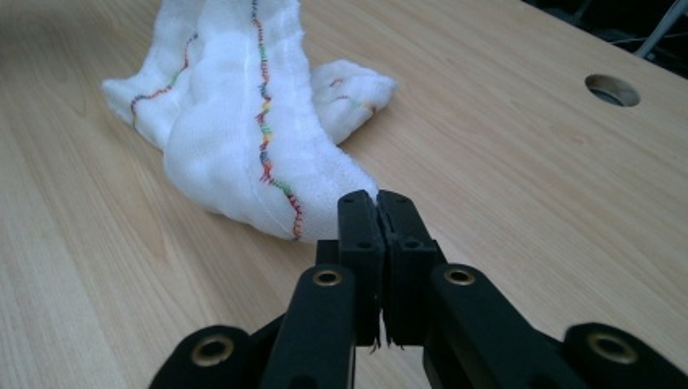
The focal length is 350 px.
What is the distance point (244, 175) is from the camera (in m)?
0.166

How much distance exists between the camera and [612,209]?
9.63 inches

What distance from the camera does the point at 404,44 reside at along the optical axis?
0.350m

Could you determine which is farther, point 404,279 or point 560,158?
point 560,158

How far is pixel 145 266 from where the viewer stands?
192mm

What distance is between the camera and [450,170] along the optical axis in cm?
25.3

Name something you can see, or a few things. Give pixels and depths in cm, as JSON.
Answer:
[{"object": "cloth", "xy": [236, 138], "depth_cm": 17.7}]

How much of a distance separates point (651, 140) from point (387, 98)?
0.227 metres

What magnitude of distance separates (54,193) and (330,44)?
251mm

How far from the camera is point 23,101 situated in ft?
0.853

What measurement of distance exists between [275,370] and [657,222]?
29.6 centimetres

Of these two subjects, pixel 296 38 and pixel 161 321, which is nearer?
pixel 161 321

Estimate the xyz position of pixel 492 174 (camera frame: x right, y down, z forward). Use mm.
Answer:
(108, -14, 255)

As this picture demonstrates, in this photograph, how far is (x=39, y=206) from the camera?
0.209 metres

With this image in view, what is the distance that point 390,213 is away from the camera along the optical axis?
0.095 metres

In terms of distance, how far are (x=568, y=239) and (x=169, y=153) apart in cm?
24.7

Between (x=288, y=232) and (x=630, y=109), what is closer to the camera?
(x=288, y=232)

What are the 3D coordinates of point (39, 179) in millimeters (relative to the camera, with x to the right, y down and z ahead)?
(-191, -10, 220)
